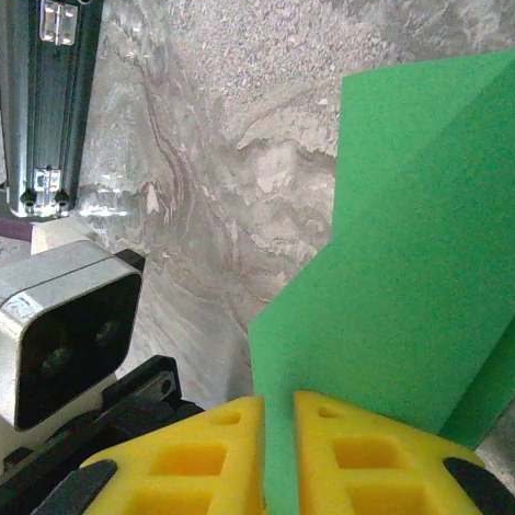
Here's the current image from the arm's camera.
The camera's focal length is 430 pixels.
Prompt: How far are the gripper fingertips from the paper seen at <438, 241>?
Response: 5.1 centimetres

